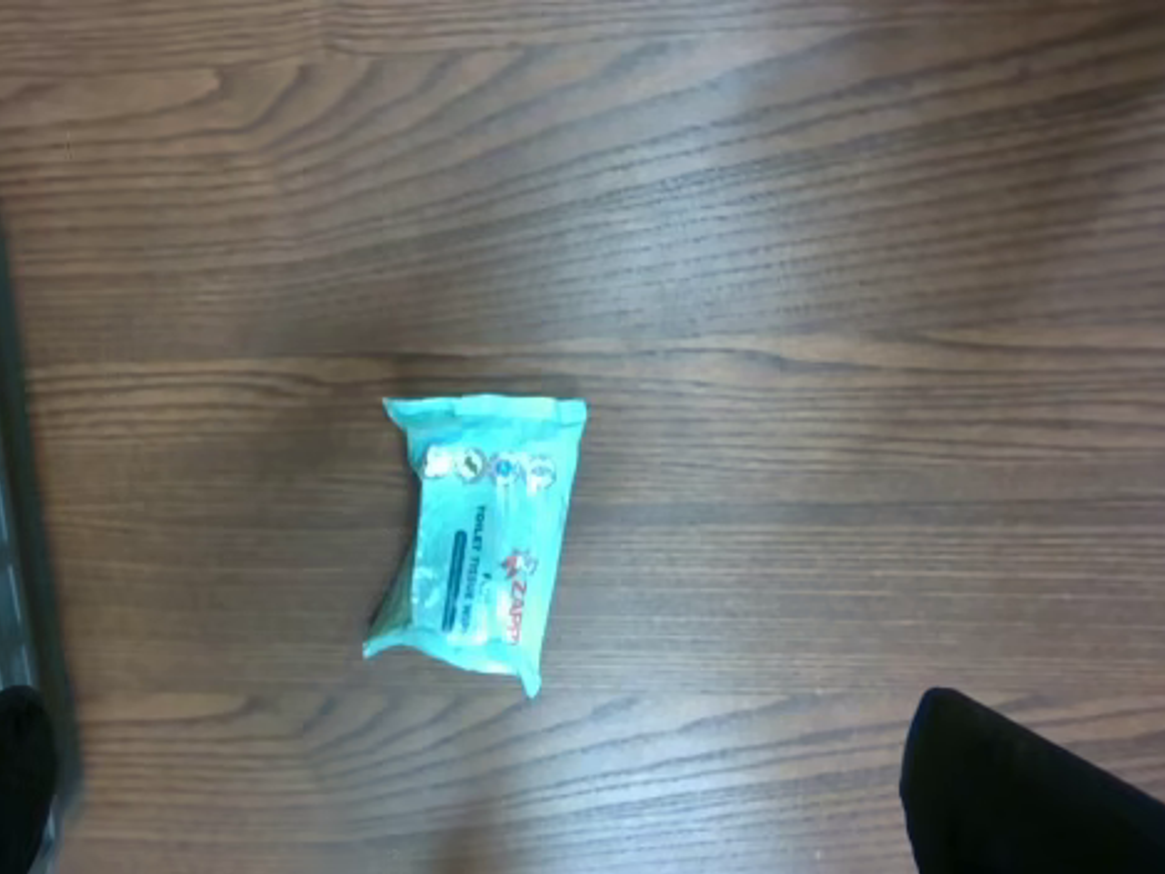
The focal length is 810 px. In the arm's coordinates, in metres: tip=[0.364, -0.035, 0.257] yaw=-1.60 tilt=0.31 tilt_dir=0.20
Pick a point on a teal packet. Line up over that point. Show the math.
Teal packet: at (493, 445)
Spot straight below the gripper: (508, 435)
Offset right in the image ≈ -0.006 m
Offset up in the image ≈ -0.004 m
Image right, in the arm's axes = (cos(yaw), sin(yaw)) = (cos(-1.60), sin(-1.60)) = (-0.029, -1.000)
Image up, in the arm's axes = (-sin(yaw), cos(yaw)) = (1.000, -0.029)
Move = offset right × image right + offset up × image up = -0.006 × (-0.029, -1.000) + (-0.004) × (1.000, -0.029) = (-0.004, 0.006) m
Target = tip + move = (0.364, -0.035) + (-0.004, 0.006) = (0.360, -0.029) m
Distance to move = √((-0.004)² + 0.006²) = 0.007 m
Lined up before moving (within 0.02 m)? 0.007 < 0.02, so yes
